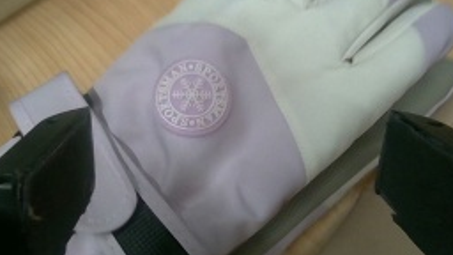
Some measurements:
Query: Estimate the round snowflake badge's real width, not how big it looks in the image. Use centimetres. Roughly is fine. Tell me briefly.
Result: 3 centimeters or so.
